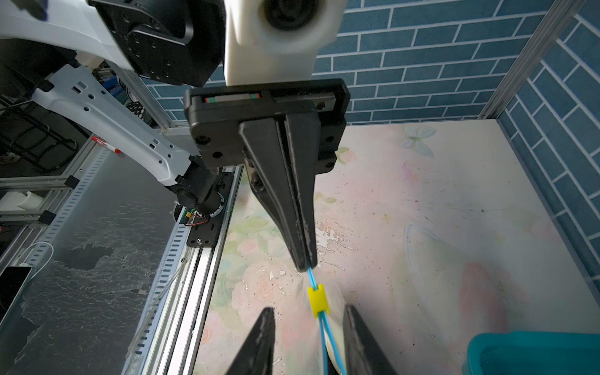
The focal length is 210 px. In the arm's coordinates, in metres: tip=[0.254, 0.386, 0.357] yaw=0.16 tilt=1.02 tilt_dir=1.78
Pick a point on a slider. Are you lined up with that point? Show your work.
Slider: pixel (316, 300)
Where the gripper would land, going straight down: (318, 331)
Error right in the picture ≈ 0.006 m
Error up in the picture ≈ 0.007 m
Picture right, in the arm's axes = (cos(yaw), sin(yaw)) = (cos(0.16), sin(0.16)) = (0.987, 0.159)
Picture up, in the arm's axes = (-sin(yaw), cos(yaw)) = (-0.159, 0.987)
Move = error right * picture right + error up * picture up = 0.006 * (0.987, 0.159) + 0.007 * (-0.159, 0.987) = (0.005, 0.008) m
Target = tip + move = (0.254, 0.386) + (0.005, 0.008) = (0.259, 0.394) m
Length of the move = sqrt(0.005^2 + 0.008^2) = 0.009 m
Lined up (within 0.02 m)? 0.009 < 0.02, so yes
